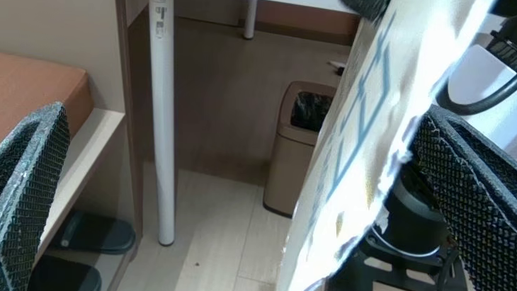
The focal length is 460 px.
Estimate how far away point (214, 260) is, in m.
1.06
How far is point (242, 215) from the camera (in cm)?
117.5
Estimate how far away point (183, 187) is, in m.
1.21
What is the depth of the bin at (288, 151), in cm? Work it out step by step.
Real size ≈ 33.9 cm
Edge pixels: (268, 209), (313, 82)
Apparent size = √((313 - 268)² + (209 - 82)²) = 135 px
Distance from the camera = focal length × real size / apparent size = 460 × 33.9 / 135 = 115.5 cm
